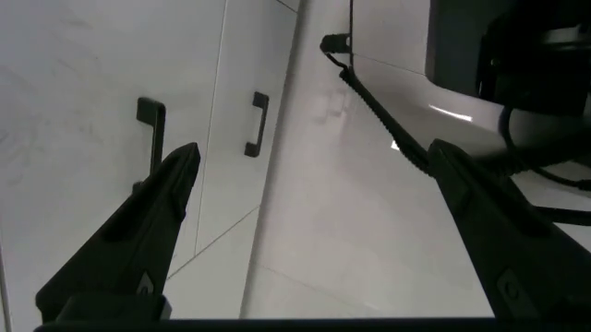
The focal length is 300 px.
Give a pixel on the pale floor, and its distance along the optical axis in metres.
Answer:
[369, 240], 0.668 metres

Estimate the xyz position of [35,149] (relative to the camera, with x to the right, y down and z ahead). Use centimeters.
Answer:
(-15.3, -1.3, 17.7)

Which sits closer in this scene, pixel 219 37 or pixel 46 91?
pixel 46 91

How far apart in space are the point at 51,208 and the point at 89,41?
0.109m

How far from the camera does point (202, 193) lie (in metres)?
0.343

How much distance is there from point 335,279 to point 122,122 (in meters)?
0.617

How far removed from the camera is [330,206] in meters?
0.675

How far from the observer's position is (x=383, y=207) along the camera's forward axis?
2.101 ft

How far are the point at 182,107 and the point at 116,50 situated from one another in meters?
0.077

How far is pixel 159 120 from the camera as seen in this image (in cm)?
23.8

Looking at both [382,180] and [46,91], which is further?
[382,180]

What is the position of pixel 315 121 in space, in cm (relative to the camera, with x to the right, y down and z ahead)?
(4.1, -10.7, 63.8)

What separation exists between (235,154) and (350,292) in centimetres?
49.9

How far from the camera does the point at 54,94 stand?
17.6 cm

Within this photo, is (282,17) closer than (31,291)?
No

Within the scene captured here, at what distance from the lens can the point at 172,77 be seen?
251 millimetres

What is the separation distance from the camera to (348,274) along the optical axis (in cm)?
70.4

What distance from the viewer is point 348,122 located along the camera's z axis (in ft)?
2.037
